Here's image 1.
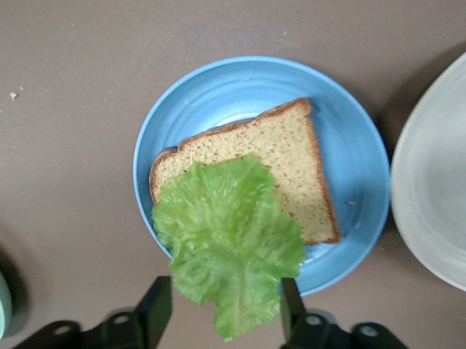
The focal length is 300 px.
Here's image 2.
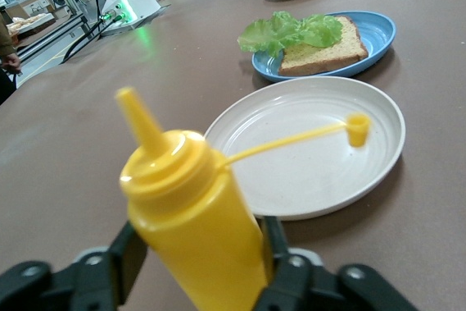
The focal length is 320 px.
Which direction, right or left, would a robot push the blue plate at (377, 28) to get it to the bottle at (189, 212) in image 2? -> left
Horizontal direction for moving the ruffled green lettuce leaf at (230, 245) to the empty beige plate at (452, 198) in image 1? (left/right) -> right
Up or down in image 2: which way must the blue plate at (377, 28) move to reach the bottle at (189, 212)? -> down
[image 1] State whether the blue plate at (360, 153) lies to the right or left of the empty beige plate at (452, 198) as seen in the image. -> left
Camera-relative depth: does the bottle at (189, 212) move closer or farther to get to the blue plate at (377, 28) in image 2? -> farther
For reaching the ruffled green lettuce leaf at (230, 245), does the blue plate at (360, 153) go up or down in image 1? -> down
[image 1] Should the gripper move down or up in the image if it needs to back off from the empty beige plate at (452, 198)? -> down
